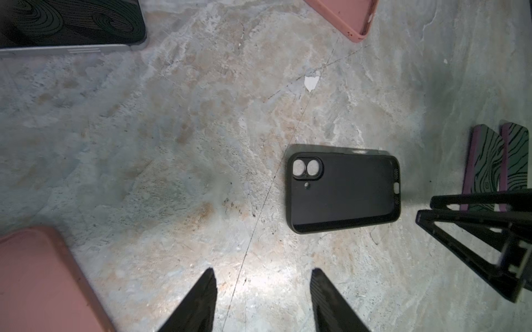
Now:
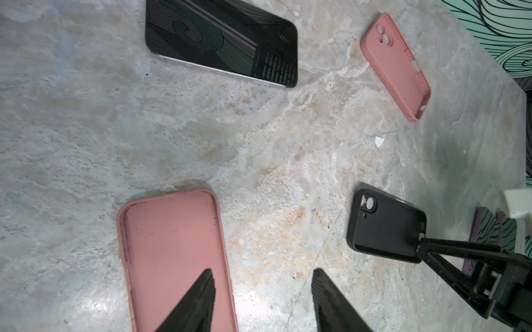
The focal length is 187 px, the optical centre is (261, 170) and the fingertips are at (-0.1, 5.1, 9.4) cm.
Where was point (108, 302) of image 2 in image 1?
out of view
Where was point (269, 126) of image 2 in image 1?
[122, 109]
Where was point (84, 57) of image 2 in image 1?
out of view
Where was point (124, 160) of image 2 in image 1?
out of view
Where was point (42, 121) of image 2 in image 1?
out of view
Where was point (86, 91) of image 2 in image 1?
out of view
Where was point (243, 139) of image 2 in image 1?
[82, 140]
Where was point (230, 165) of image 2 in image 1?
[69, 181]
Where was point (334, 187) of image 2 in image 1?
[252, 163]
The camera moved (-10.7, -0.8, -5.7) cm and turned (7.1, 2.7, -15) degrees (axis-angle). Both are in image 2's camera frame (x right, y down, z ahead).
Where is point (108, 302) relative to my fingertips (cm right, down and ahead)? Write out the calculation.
Match in image 1: out of view, so can't triangulate
Depth ≈ 13.8 cm
Right of the camera ≈ -11.4 cm
Down from the camera ≈ 9.1 cm
Offset = (right, down, depth) − fingertips = (-11.4, 9.1, 13.8) − (-0.1, 5.1, 9.4) = (-11.3, 4.0, 4.4) cm
Between the fingers? no
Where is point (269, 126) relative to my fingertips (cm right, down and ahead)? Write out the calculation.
Match in image 1: (122, 109)
Lens distortion: small
With the camera's turn undone = (122, 109) rotated by (-7.1, -2.7, 15) degrees = (132, 98)
Disparity in x = 132 − 269 = -137 px
Pixels from centre = 132 − 261 = -129 px
Depth = (focal length × move right − pixels from centre × move ahead) ÷ disparity = (187 × (-10.7) − (-129) × (-5.7)) ÷ (-137) = (-2000.9 − 735.3) ÷ (-137) = -2736.2 ÷ (-137) = 20.0 cm
Right of the camera ≈ 0.8 cm
Down from the camera ≈ -4.5 cm
Offset = (right, down, depth) − fingertips = (0.8, -4.5, 20.0) − (-0.1, 5.1, 9.4) = (0.9, -9.6, 10.6) cm
Between the fingers? no
